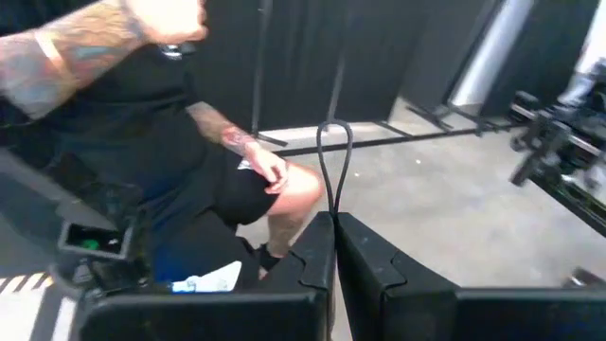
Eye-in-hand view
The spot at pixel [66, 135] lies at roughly 48.1 cm from the camera.
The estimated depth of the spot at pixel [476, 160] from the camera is 236.0 cm.
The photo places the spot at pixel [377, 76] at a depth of 218.6 cm.
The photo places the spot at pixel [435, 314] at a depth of 4.0 cm.
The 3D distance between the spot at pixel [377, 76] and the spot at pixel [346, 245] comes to 226.5 cm.
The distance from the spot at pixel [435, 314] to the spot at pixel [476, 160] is 265.1 cm.
